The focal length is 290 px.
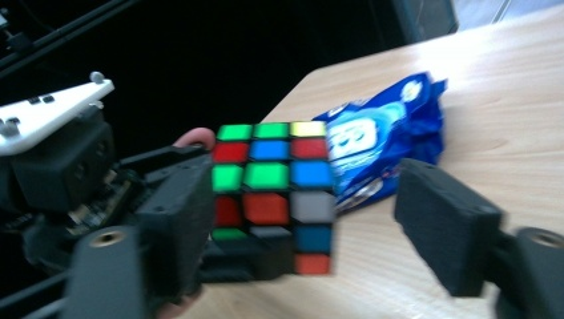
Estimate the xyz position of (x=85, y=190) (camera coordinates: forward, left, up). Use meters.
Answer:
(0.135, 0.092, -0.015)

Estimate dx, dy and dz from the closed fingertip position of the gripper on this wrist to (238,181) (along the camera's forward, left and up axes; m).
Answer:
(0.003, 0.026, -0.002)

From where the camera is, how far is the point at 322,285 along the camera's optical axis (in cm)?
23.1

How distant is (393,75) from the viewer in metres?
0.437

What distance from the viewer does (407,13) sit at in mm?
1323

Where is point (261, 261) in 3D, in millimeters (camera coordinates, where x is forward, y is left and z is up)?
(117, 8, -41)

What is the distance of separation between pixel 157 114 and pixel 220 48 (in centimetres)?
37.6

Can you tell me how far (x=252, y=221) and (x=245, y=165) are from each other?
0.023 meters

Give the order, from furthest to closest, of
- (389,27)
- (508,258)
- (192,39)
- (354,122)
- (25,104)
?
(389,27)
(192,39)
(354,122)
(25,104)
(508,258)

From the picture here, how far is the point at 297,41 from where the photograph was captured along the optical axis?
1448 mm

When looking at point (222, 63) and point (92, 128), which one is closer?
point (92, 128)

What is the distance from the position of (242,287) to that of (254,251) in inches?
7.20

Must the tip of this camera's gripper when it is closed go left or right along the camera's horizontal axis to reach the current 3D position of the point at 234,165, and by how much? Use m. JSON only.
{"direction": "left", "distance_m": 0.029}

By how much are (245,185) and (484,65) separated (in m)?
0.353

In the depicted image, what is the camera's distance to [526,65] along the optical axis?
0.969ft

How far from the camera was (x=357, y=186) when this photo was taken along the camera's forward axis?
0.263 m

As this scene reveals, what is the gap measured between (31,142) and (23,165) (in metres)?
0.018

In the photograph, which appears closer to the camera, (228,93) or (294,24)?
(228,93)

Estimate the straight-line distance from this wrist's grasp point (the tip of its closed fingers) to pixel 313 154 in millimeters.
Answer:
14

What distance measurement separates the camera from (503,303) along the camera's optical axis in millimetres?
63

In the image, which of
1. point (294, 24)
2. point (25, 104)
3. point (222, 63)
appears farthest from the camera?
point (294, 24)

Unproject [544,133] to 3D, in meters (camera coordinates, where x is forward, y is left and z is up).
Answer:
(0.225, -0.207, 0.020)

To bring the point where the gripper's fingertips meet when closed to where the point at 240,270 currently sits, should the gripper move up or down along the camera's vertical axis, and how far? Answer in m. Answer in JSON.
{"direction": "down", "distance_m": 0.038}

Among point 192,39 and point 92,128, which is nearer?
point 92,128

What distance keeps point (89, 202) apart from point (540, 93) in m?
0.356

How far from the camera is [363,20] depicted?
1270mm

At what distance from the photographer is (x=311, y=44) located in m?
1.436
